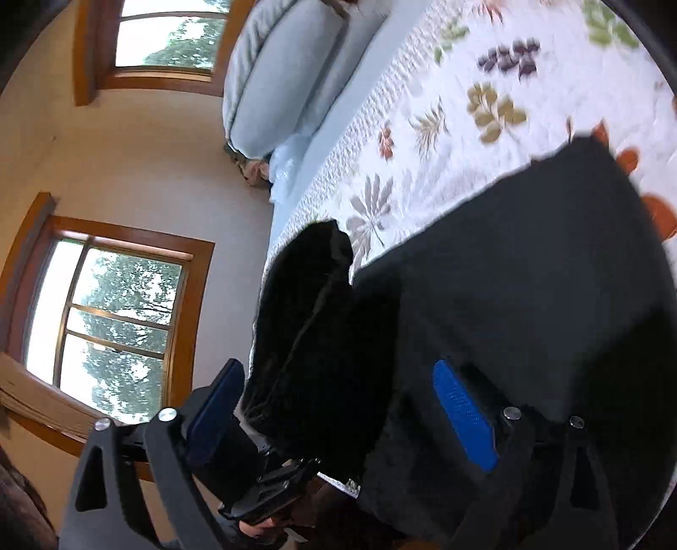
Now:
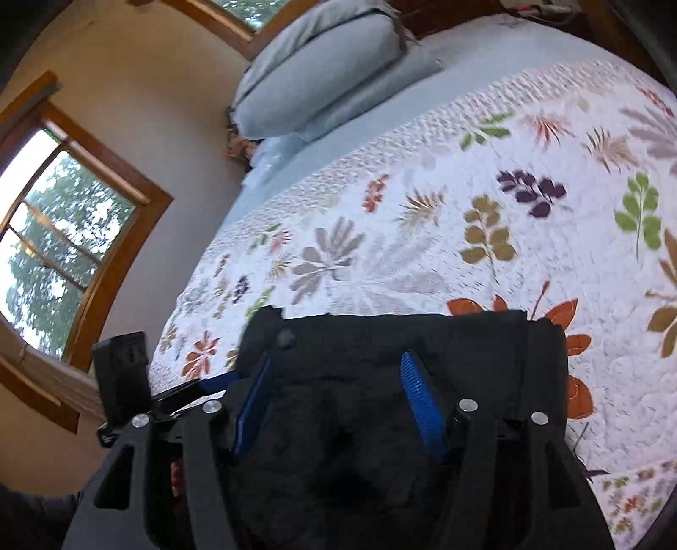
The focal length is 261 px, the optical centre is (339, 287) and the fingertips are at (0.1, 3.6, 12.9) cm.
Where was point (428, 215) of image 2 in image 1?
[438, 127]
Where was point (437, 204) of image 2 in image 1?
[440, 115]
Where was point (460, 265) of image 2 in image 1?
[484, 150]
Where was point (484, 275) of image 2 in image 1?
[510, 146]
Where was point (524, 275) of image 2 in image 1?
[544, 125]
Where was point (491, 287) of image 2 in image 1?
[521, 153]
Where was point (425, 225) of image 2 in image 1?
[439, 138]
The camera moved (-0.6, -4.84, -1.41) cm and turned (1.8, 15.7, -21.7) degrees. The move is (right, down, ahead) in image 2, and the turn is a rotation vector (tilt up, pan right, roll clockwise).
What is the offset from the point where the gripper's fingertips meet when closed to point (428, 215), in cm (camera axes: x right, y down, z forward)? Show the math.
Same point in image 1: (438, 127)
Lens distortion: too large to triangulate
Depth ≈ 30.5 cm
Right of the camera ≈ 11.2 cm
Down from the camera ≈ -9.1 cm
Offset = (right, down, depth) − fingertips = (11.2, -9.1, 30.5) − (0.1, 3.6, 12.9) = (11.1, -12.7, 17.6) cm
Between the fingers? no
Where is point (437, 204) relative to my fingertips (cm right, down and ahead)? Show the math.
Same point in image 1: (440, 115)
Lens distortion: too large to triangulate
Depth ≈ 30.2 cm
Right of the camera ≈ 12.4 cm
Down from the camera ≈ -10.5 cm
Offset = (right, down, depth) − fingertips = (12.4, -10.5, 30.2) − (0.1, 3.6, 12.9) = (12.3, -14.1, 17.3) cm
Between the fingers? no
